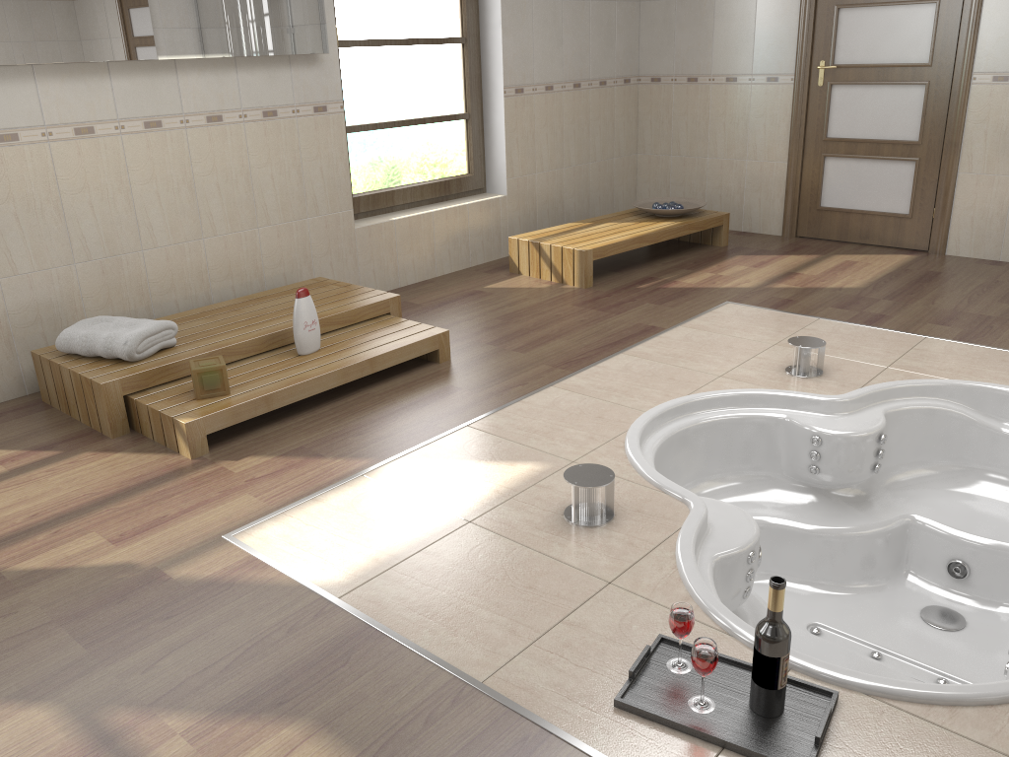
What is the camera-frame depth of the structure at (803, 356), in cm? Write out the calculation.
Opposite edges: (805, 336), (805, 377)
Physical span parallel to the image plane ~ 17.1 cm
Span in pixels = 377 - 336 = 41 px
Focal length ~ 870 px
Distance from the camera = focal length * physical span / span in pixels = 870 * 17.1 / 41 = 362.9 cm
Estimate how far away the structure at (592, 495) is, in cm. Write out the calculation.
Opposite edges: (588, 463), (588, 526)
Physical span parallel to the image plane ~ 18.6 cm
Span in pixels = 526 - 463 = 63 px
Distance from the camera = focal length * physical span / span in pixels = 870 * 18.6 / 63 = 256.9 cm
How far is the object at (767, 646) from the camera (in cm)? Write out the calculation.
Opposite edges: (779, 576), (766, 718)
Physical span parallel to the image plane ~ 28.6 cm
Span in pixels = sqrt((779 - 766)**2 + (718 - 576)**2) = 143 px
Distance from the camera = focal length * physical span / span in pixels = 870 * 28.6 / 143 = 174.0 cm
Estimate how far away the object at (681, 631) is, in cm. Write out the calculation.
Opposite edges: (683, 602), (679, 674)
Physical span parallel to the image plane ~ 15.9 cm
Span in pixels = sqrt((683 - 679)**2 + (674 - 602)**2) = 72 px
Distance from the camera = focal length * physical span / span in pixels = 870 * 15.9 / 72 = 192.1 cm
